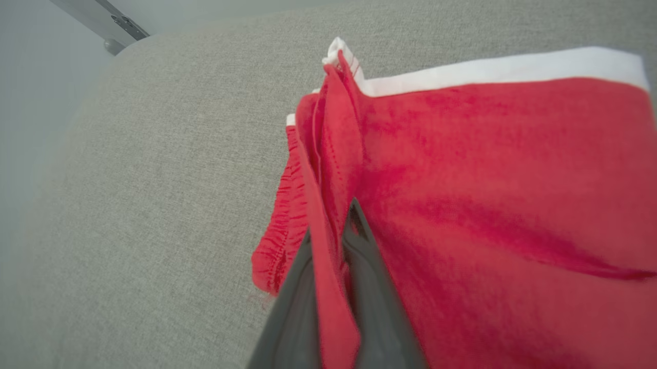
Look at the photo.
Q: the point at [195, 344] vs the point at [130, 254], which is further away
A: point at [130, 254]
Q: the point at [226, 190] vs the point at [341, 29], which is further away
A: point at [341, 29]
Q: the point at [143, 280] vs the point at [235, 323], which is further away
A: point at [143, 280]
